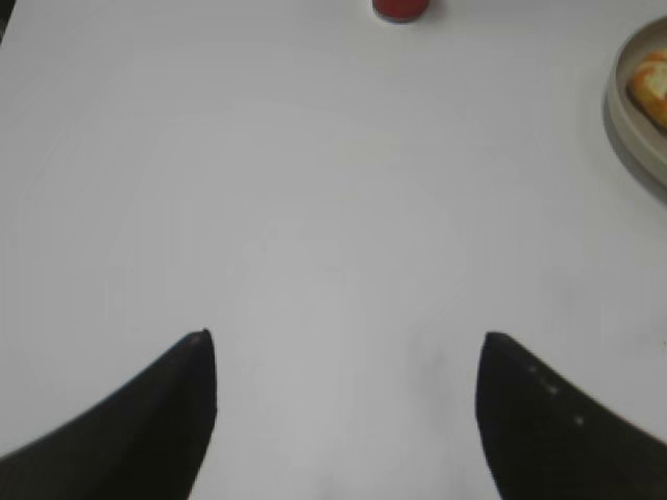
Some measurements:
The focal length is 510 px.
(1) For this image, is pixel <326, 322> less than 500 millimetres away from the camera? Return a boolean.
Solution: True
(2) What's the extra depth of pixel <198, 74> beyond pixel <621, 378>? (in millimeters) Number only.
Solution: 141
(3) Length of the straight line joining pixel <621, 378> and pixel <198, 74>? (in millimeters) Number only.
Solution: 413
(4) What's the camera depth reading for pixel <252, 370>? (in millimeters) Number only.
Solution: 329
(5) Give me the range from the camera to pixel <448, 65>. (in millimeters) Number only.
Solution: 476
